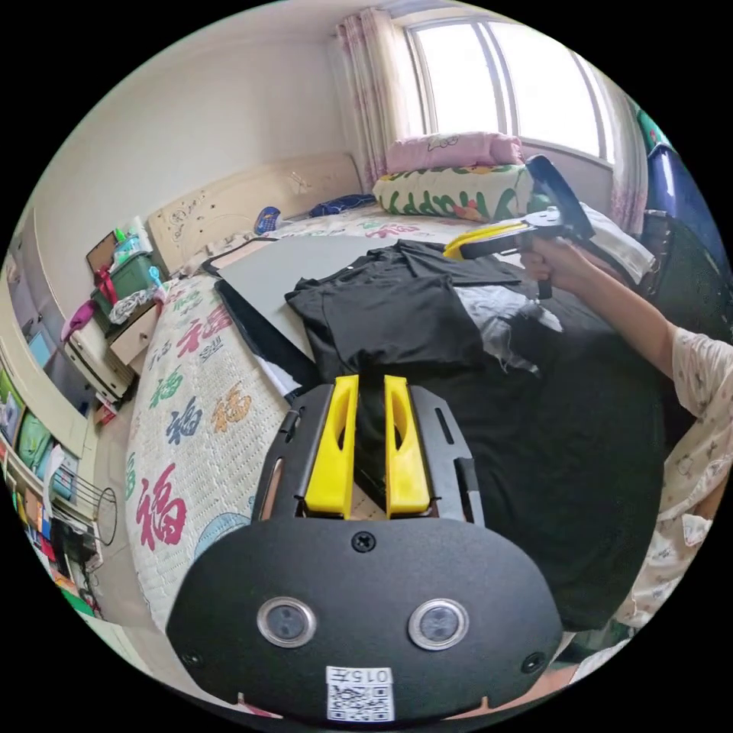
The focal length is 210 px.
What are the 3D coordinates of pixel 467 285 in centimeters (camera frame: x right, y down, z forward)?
(21.0, -19.1, 41.6)

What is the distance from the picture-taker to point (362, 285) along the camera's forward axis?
452 mm

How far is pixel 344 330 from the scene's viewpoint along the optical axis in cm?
33.9

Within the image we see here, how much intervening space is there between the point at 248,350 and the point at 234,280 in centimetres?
61.3

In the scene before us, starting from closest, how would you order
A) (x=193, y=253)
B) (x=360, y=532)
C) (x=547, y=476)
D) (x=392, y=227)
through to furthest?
(x=360, y=532) < (x=547, y=476) < (x=392, y=227) < (x=193, y=253)

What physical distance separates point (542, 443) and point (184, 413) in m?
0.576

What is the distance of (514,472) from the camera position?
0.582 feet

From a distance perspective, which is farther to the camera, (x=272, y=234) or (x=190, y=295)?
(x=272, y=234)

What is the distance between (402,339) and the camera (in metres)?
0.318

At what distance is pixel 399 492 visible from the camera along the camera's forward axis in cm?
6.4

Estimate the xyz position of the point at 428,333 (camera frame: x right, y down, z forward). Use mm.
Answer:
(88, -61, 319)

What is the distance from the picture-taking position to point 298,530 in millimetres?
47

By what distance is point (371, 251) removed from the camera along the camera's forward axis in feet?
1.950

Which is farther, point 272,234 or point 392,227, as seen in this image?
point 272,234

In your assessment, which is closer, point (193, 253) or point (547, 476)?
point (547, 476)

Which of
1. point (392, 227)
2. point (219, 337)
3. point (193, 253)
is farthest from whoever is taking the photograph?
point (193, 253)

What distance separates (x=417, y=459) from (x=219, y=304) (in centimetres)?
85.4

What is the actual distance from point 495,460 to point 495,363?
13.6 cm

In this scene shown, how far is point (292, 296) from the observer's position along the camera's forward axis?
0.454 meters

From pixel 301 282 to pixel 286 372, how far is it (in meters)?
0.271

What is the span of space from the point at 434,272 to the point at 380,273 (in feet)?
0.431

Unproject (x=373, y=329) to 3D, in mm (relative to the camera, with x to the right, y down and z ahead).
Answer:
(4, -70, 341)

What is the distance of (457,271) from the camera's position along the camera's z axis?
0.456 metres
